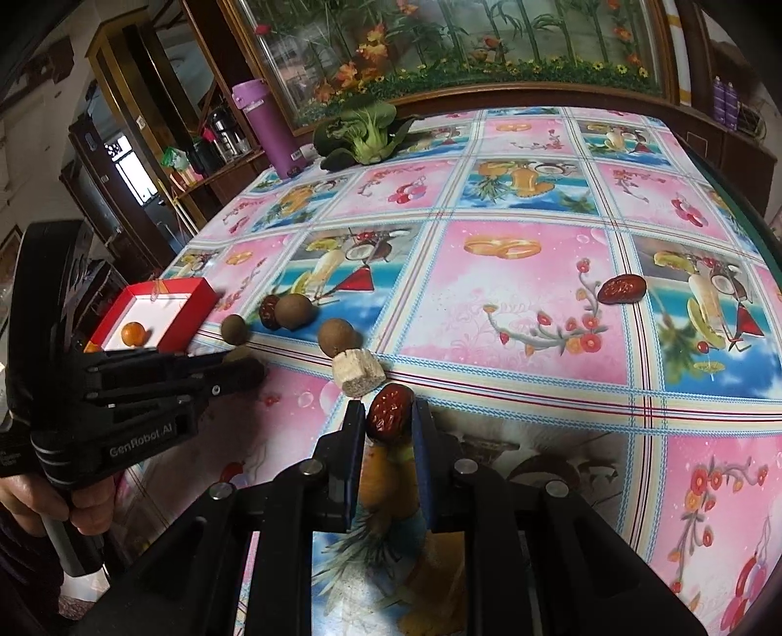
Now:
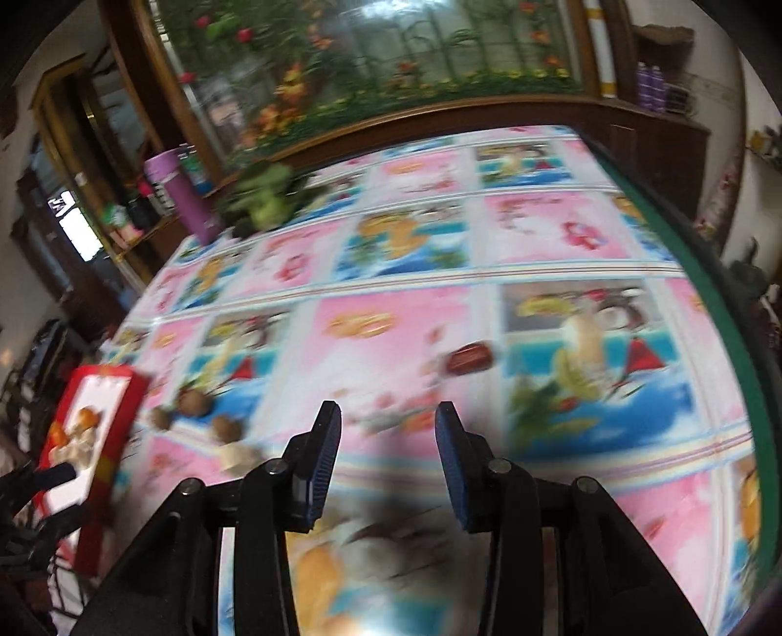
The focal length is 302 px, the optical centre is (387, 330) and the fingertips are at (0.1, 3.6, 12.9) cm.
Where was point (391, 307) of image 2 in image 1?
[531, 236]
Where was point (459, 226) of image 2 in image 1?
[581, 181]
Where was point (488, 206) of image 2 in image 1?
[603, 171]
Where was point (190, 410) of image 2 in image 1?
[286, 317]
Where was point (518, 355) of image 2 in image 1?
[657, 298]
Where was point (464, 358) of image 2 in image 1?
[621, 285]
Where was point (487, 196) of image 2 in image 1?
[598, 163]
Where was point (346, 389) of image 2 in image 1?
[496, 305]
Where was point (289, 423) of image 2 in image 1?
[426, 337]
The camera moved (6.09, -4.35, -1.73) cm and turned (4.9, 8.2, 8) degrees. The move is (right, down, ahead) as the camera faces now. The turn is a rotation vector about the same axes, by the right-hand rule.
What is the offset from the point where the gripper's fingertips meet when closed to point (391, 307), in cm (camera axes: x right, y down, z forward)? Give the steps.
Same point in image 1: (531, 236)
Lens distortion: too large to triangulate
Estimated depth ≈ 21.9 cm
Right of the camera = (x - centre x) · depth / focal length = (391 - 387) · 21.9 / 302 = 0.3 cm
Down from the camera = (y - centre y) · depth / focal length = (307 - 330) · 21.9 / 302 = -1.7 cm
From the fingertips = (right, down, depth) - fingertips = (0.3, -1.7, 21.9) - (0.1, 3.6, 12.9) = (0.2, -5.3, 9.0) cm
Would the fingertips close on that exact spot? no
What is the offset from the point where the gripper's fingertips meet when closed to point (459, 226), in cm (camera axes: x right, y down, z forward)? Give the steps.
Same point in image 1: (581, 181)
Lens distortion: too large to triangulate
Estimated depth ≈ 26.4 cm
Right of the camera ≈ 6.7 cm
Down from the camera ≈ -9.7 cm
From the fingertips = (right, down, depth) - fingertips = (6.7, -9.7, 26.4) - (0.1, 3.6, 12.9) = (6.6, -13.3, 13.5) cm
Would the fingertips close on that exact spot? no
